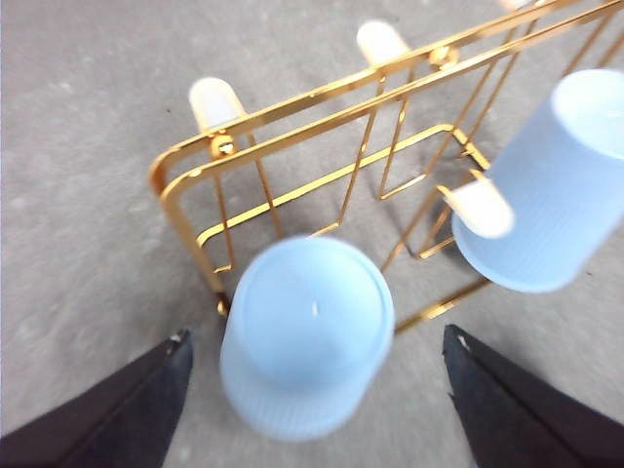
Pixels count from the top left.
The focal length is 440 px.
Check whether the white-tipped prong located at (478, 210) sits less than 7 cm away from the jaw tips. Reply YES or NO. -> NO
